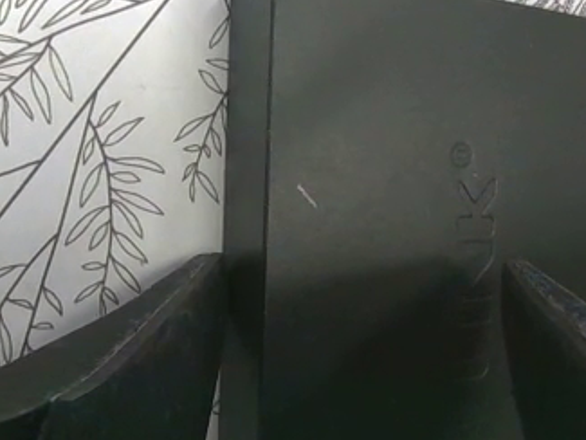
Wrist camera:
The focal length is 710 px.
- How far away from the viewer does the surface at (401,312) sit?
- 5.7 inches
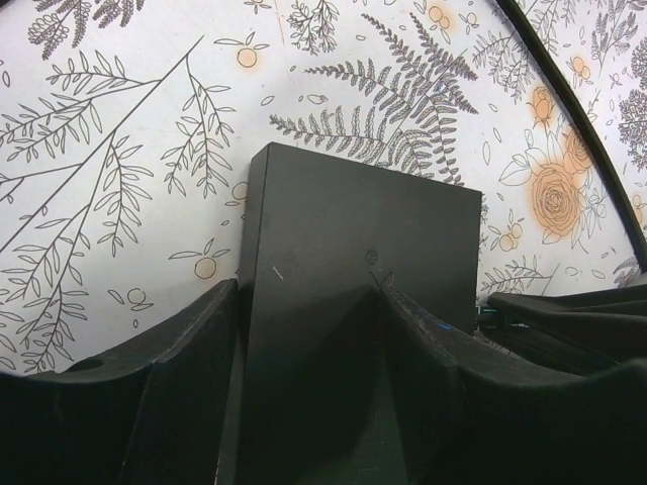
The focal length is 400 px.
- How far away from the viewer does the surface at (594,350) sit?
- 5.5 inches
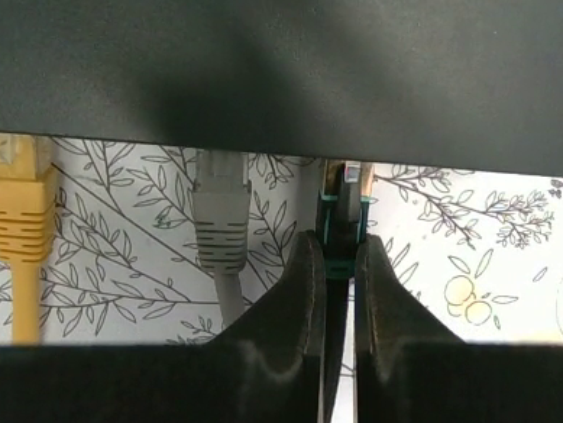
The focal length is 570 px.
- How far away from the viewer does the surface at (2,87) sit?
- 4.4 inches
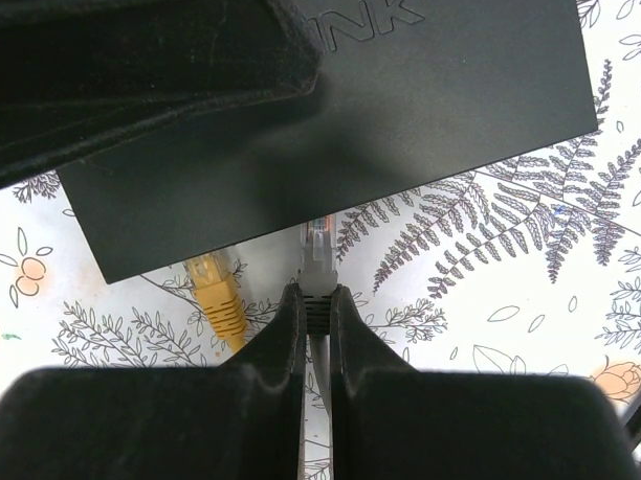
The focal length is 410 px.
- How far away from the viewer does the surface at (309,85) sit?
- 3.6 inches
